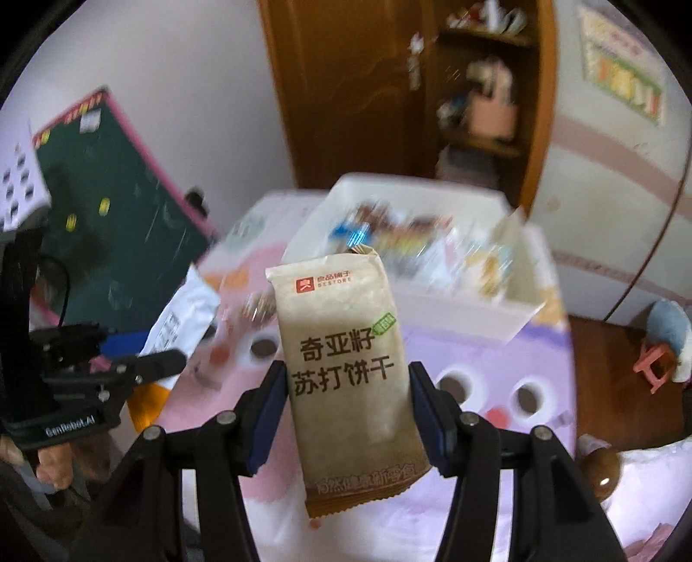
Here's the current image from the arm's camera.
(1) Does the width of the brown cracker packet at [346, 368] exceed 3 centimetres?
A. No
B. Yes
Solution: B
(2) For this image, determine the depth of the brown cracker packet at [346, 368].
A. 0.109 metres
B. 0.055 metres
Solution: A
